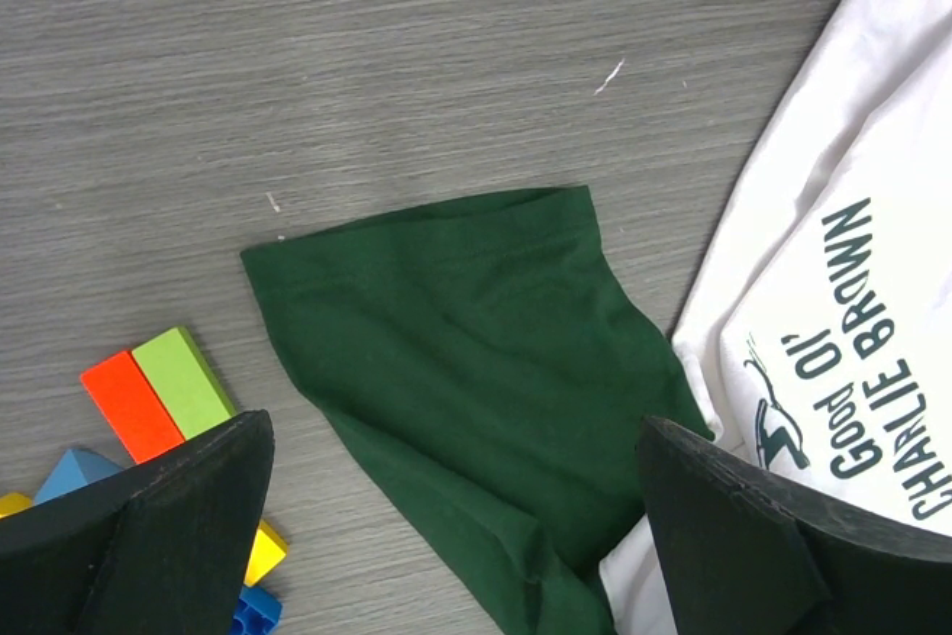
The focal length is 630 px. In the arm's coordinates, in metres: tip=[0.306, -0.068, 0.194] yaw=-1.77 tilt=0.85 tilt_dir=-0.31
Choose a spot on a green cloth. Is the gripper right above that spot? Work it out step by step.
Green cloth: at (474, 354)
Spot straight below the gripper: (411, 375)
Gap right in the image ~ 0.033 m
Gap up in the image ~ 0.011 m
Image right, in the arm's axes = (cos(yaw), sin(yaw)) = (cos(-1.77), sin(-1.77)) = (-0.198, -0.980)
Image up, in the arm's axes = (-sin(yaw), cos(yaw)) = (0.980, -0.198)
Move = gap right * image right + gap up * image up = 0.033 * (-0.198, -0.980) + 0.011 * (0.980, -0.198) = (0.004, -0.035) m
Goal = tip + move = (0.306, -0.068) + (0.004, -0.035) = (0.310, -0.103) m
Length of the move = sqrt(0.004**2 + (-0.035)**2) = 0.035 m
Lined up (within 0.02 m)? 0.035 >= 0.02, so no
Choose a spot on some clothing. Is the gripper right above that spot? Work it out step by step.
Clothing: at (875, 347)
Spot straight below the gripper: (411, 375)
Gap right in the image ~ 0.265 m
Gap up in the image ~ 0.015 m
Image right, in the arm's axes = (cos(yaw), sin(yaw)) = (cos(-1.77), sin(-1.77)) = (-0.198, -0.980)
Image up, in the arm's axes = (-sin(yaw), cos(yaw)) = (0.980, -0.198)
Move = gap right * image right + gap up * image up = 0.265 * (-0.198, -0.980) + 0.015 * (0.980, -0.198) = (-0.038, -0.263) m
Goal = tip + move = (0.306, -0.068) + (-0.038, -0.263) = (0.268, -0.331) m
Length of the move = sqrt((-0.038)**2 + (-0.263)**2) = 0.266 m
Lined up (within 0.02 m)? 0.266 >= 0.02, so no
